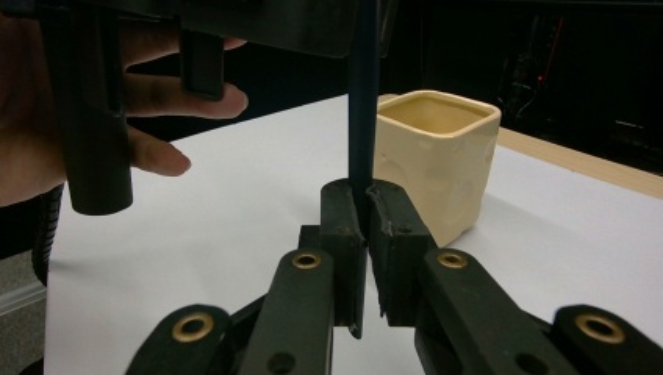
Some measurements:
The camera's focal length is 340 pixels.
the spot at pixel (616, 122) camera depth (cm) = 149.6
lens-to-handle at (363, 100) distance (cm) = 7.8
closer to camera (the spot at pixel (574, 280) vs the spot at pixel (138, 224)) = spot at pixel (574, 280)
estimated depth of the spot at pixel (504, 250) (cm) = 28.2
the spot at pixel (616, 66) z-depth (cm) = 142.3
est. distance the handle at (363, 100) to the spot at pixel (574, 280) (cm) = 26.1
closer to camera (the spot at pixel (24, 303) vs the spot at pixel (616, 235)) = spot at pixel (616, 235)
